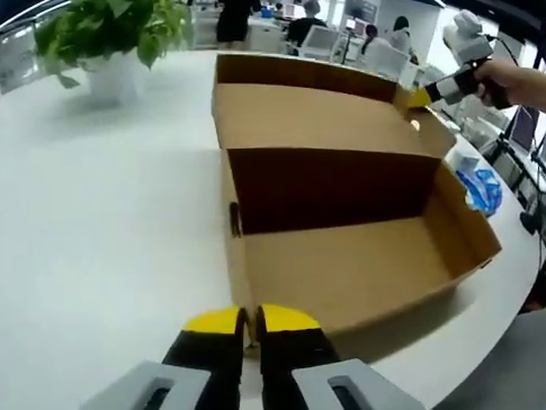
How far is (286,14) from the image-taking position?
2.538 meters

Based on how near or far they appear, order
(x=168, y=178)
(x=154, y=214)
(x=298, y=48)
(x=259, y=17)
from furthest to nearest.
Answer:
(x=259, y=17)
(x=298, y=48)
(x=168, y=178)
(x=154, y=214)

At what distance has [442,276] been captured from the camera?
0.232m

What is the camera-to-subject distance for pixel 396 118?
0.314 metres

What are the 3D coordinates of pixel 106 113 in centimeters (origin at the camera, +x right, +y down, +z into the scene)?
(-34.9, -19.6, 38.6)

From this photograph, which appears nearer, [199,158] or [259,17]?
[199,158]

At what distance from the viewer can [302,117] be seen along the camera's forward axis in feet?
0.814

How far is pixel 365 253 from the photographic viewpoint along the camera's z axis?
9.39 inches

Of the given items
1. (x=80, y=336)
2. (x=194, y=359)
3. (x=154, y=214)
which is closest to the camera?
(x=194, y=359)

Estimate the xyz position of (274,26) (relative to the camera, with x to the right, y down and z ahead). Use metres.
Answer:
(0.068, -2.243, 2.390)

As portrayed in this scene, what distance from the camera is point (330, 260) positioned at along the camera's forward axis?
0.227 meters

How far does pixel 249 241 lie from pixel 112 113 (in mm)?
419

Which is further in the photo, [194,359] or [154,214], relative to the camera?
[154,214]

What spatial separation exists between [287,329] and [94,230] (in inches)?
9.44

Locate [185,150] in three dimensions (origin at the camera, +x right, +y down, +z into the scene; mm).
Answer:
(-130, -81, 330)

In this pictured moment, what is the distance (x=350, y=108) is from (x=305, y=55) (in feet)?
8.416

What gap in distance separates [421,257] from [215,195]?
267 mm

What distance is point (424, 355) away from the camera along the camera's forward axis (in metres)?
0.176

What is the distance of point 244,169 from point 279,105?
0.111 metres

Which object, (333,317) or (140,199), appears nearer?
(333,317)

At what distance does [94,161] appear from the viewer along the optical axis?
28.3 cm

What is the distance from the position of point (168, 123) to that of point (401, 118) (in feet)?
1.296

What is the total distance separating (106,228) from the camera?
216mm
